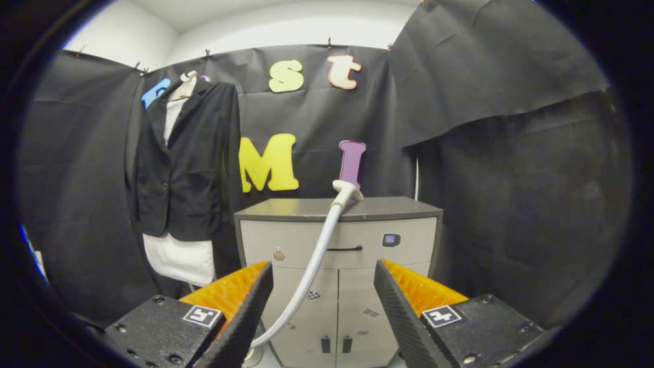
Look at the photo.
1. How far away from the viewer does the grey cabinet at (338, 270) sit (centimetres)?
50.0 cm
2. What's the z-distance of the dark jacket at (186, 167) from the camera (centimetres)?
54.3 cm
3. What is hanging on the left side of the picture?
A dark jacket
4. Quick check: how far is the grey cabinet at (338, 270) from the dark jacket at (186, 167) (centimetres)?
57.0 cm
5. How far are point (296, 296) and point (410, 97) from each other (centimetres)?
101.3 cm
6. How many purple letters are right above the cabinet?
There is one purple letter just above the cabinet.
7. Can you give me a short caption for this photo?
A gripper faces a small cabinet and a hanging dark jacket, with colourful letters on a black backdrop.
